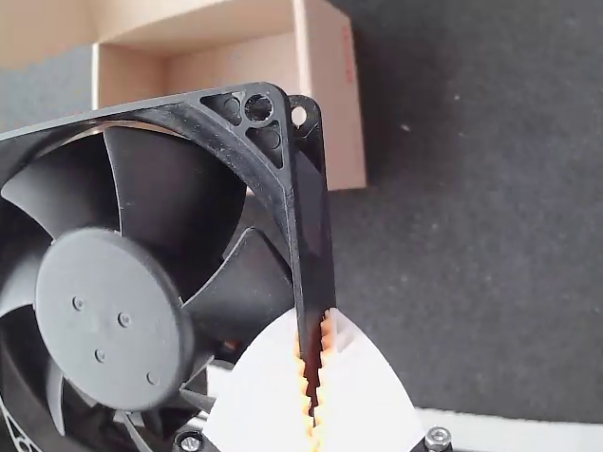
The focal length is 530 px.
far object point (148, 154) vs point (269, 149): point (148, 154)
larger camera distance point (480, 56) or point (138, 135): point (480, 56)
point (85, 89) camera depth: 47.6cm
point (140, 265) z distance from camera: 15.0cm
